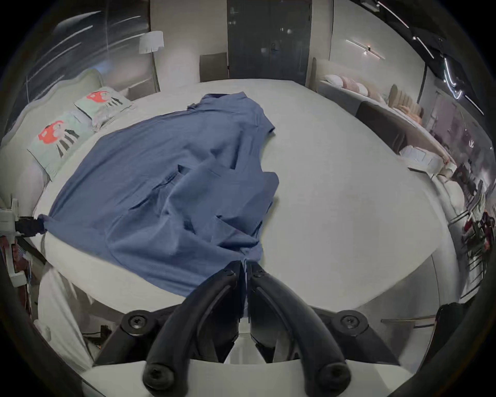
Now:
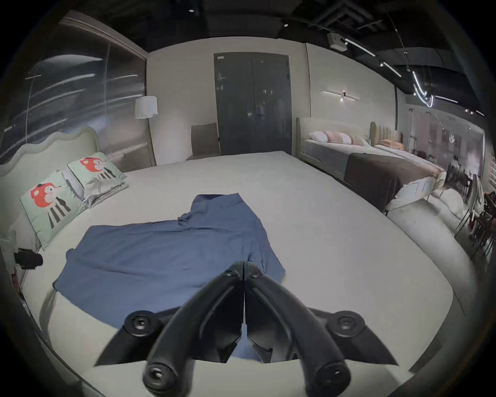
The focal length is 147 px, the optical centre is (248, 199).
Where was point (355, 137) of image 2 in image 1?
[373, 92]
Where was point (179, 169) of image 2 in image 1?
[187, 89]
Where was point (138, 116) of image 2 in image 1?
[143, 51]
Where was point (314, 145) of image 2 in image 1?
[328, 86]
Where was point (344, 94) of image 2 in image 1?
[369, 49]
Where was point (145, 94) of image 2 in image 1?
[149, 30]
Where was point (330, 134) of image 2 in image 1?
[346, 80]
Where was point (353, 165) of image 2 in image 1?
[364, 110]
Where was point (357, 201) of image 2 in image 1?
[355, 121]
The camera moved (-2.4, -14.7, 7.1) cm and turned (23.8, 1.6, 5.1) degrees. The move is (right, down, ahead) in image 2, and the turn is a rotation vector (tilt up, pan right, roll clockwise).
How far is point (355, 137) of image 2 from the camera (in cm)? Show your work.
Match in image 1: (373, 92)
Lens distortion: too large to triangulate
Depth by eye ~ 232.5 cm
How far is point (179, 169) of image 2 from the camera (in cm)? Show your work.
Match in image 1: (187, 89)
Lens distortion: too large to triangulate
Depth by eye ~ 95.6 cm
